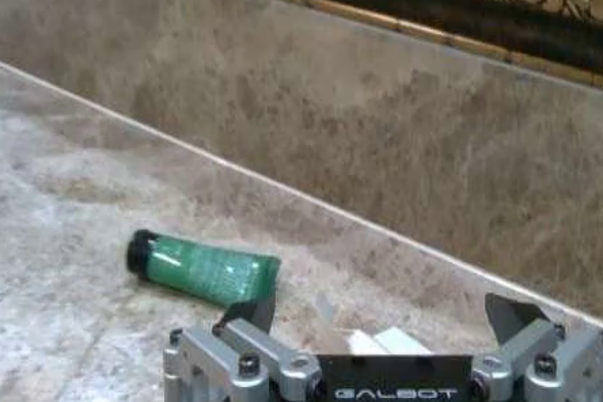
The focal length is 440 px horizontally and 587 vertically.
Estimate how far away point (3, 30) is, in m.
0.496
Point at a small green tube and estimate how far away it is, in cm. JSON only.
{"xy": [203, 265], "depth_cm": 29.5}
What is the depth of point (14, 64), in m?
0.509
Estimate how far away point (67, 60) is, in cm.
46.5
